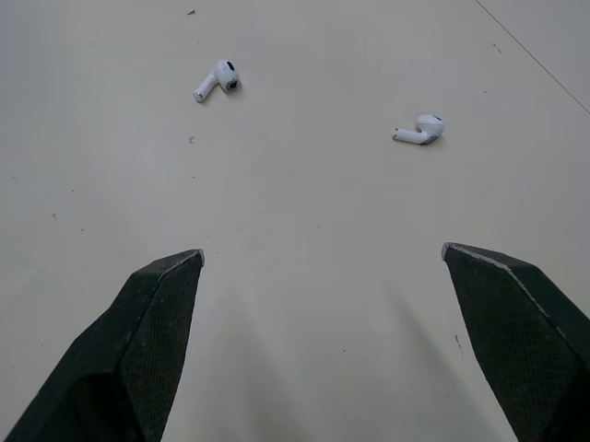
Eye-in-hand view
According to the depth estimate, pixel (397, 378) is 14 centimeters from the camera.
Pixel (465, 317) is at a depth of 9 centimeters.
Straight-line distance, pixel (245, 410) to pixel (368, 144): 15 centimeters.
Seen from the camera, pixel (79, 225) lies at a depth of 17 centimeters.
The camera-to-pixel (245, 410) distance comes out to 13 centimeters.
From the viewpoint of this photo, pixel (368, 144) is 20 centimeters away.
